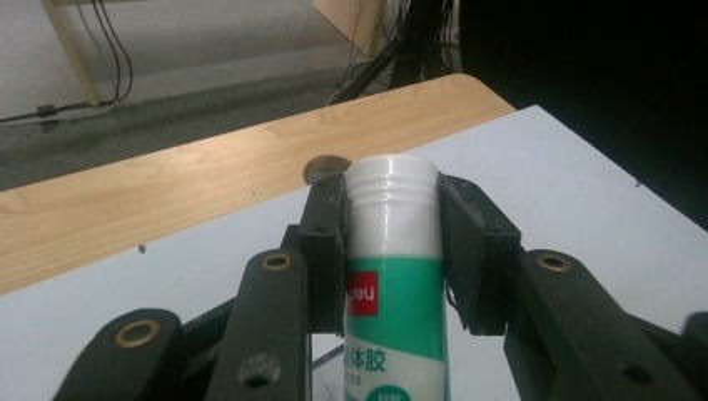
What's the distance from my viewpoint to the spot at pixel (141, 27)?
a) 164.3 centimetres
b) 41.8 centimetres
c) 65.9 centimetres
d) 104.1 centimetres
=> a)
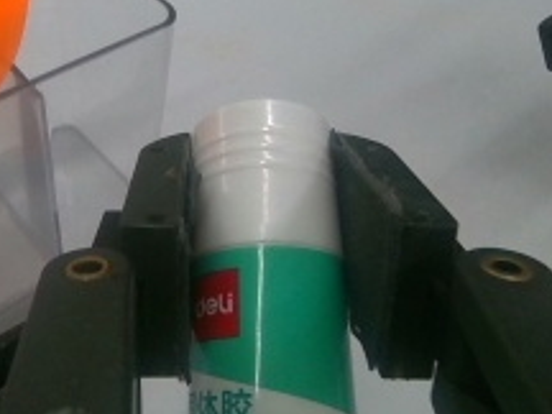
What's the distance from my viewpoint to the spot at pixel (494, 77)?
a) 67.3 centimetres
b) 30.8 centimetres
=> b)
